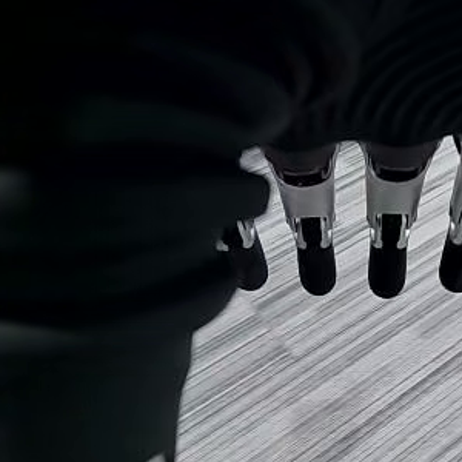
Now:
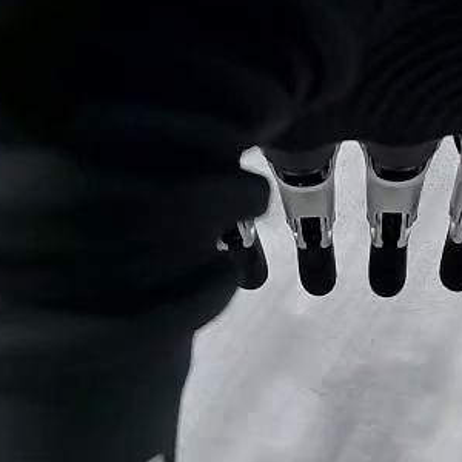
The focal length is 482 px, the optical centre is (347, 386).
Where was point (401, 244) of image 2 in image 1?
on the gripper
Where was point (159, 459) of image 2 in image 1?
on the gripper
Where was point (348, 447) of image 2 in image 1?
out of view
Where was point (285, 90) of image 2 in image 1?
on the gripper
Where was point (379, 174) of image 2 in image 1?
on the gripper
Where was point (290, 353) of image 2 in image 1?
out of view
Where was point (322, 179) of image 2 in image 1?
on the gripper
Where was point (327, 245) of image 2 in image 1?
on the gripper
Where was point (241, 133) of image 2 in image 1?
on the gripper
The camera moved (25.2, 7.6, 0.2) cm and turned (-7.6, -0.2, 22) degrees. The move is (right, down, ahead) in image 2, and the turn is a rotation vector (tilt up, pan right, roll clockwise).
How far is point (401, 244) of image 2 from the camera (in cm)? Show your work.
In image 1: it moves with the camera, so can't triangulate
Estimated depth: about 19.2 cm
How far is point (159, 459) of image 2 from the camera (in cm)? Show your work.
In image 1: it moves with the camera, so can't triangulate
Estimated depth: about 6.5 cm
